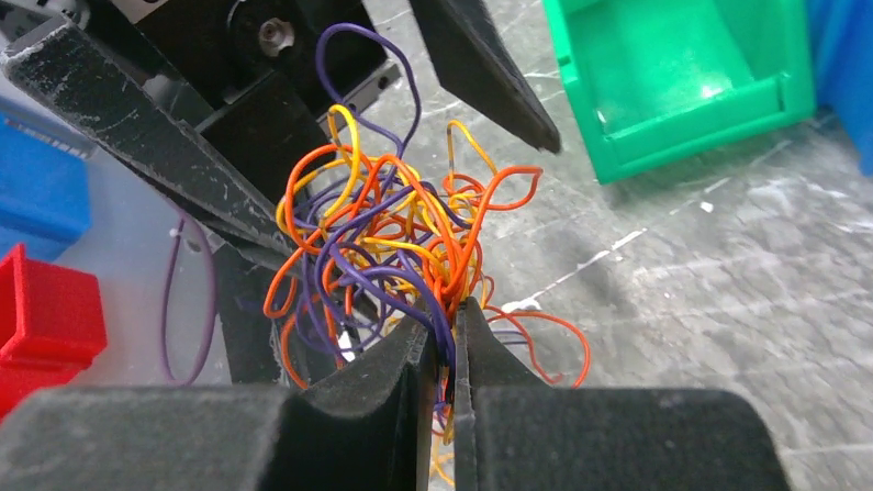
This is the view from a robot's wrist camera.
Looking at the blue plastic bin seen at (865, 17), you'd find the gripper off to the left in this shot.
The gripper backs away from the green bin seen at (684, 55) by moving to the left.
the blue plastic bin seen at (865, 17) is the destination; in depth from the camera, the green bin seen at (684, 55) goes closer
